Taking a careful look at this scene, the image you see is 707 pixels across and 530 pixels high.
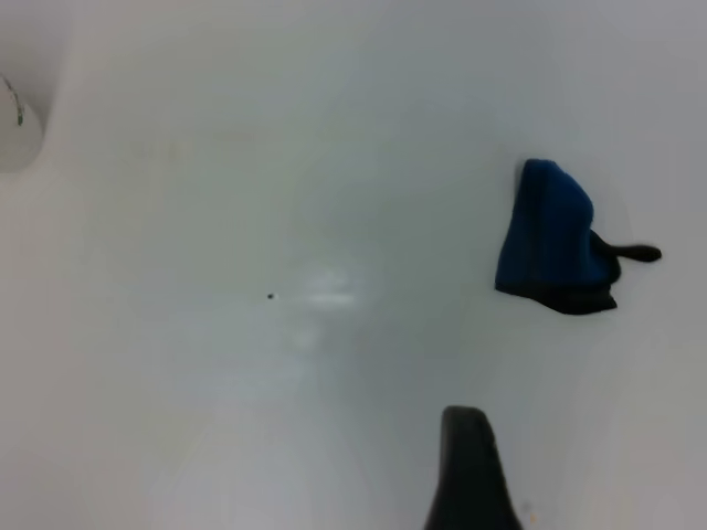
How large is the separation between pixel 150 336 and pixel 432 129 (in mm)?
276

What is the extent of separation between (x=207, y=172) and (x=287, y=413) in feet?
0.66

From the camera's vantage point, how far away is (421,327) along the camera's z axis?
1.757 ft

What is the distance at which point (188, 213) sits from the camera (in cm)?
53.0

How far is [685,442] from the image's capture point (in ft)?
1.78

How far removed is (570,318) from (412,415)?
149 mm

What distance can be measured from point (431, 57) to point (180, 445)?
365mm

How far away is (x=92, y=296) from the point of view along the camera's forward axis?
20.64 inches

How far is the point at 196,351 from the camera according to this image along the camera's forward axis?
527mm

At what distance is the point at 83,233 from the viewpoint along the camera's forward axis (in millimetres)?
525

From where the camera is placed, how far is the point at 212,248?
0.53 m

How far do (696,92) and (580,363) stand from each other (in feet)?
0.79

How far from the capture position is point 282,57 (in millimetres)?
536

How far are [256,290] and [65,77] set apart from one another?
223 millimetres

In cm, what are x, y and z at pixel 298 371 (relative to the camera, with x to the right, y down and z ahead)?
(-3.8, 8.0, 53.0)

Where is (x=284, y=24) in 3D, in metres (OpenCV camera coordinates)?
(-0.050, -0.196, 0.537)

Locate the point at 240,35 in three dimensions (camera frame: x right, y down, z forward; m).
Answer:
(-0.085, -0.186, 0.535)

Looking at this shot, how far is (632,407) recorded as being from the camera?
0.54 metres
